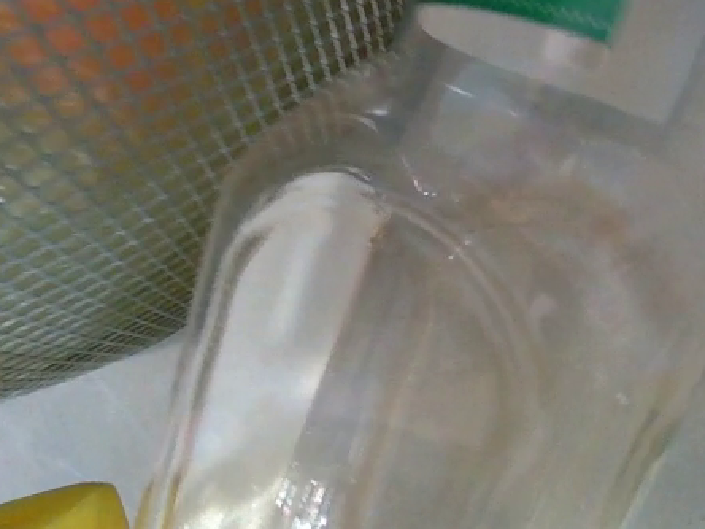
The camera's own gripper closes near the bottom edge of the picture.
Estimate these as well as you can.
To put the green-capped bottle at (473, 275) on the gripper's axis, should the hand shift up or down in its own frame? It's up.
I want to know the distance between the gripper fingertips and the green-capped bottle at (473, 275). My estimate: 4.2 cm.
